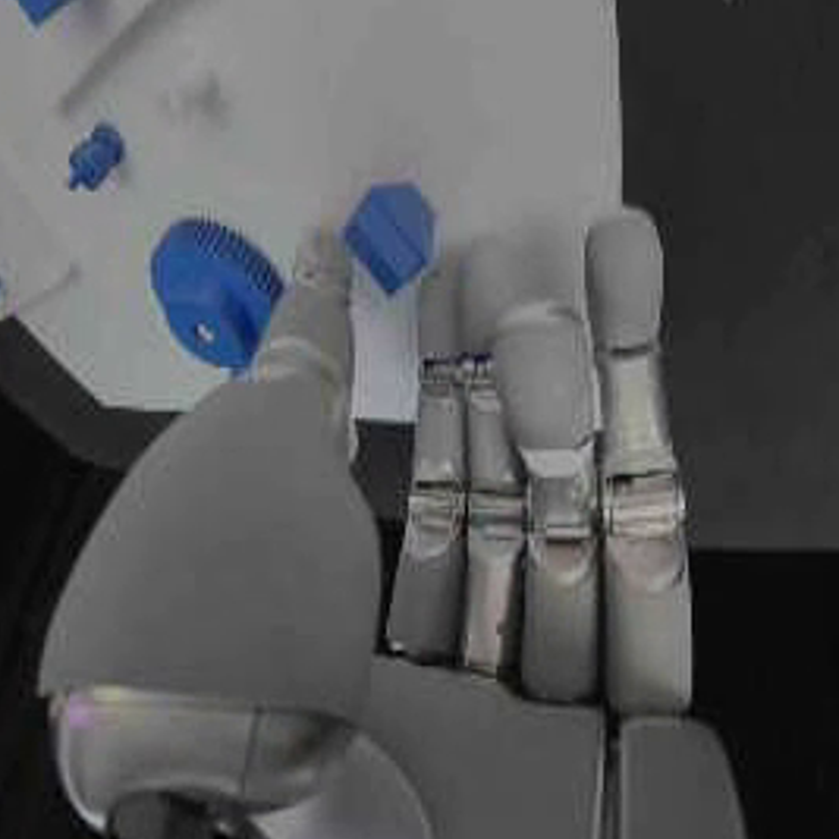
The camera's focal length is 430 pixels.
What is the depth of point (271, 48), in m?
0.10
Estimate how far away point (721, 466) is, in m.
0.18
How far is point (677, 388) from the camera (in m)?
0.16
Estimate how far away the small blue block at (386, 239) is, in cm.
11.8
